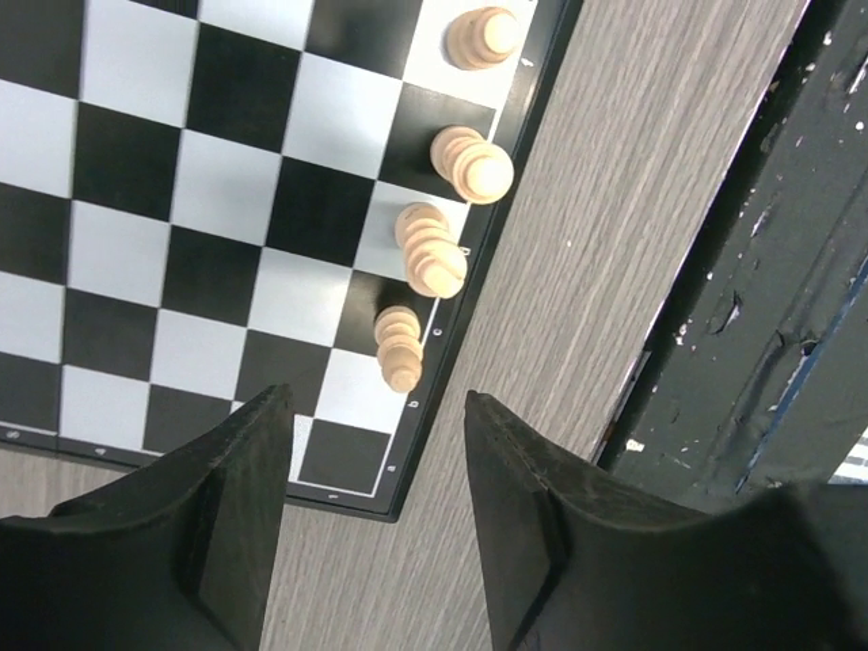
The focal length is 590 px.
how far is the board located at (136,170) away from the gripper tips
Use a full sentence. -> The board located at (136,170) sits 4.4 inches from the gripper's fingertips.
